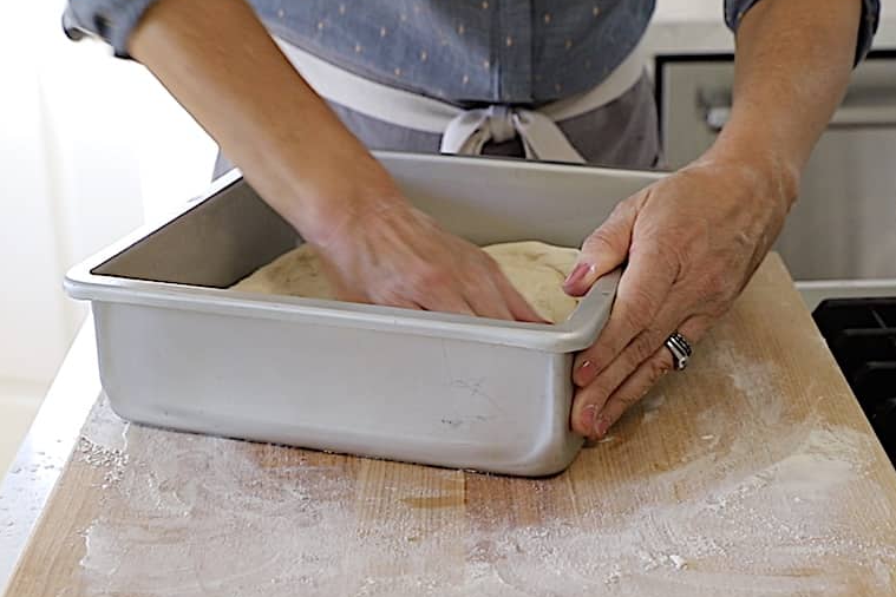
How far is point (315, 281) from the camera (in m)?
0.896
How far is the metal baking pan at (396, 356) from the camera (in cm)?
71.4
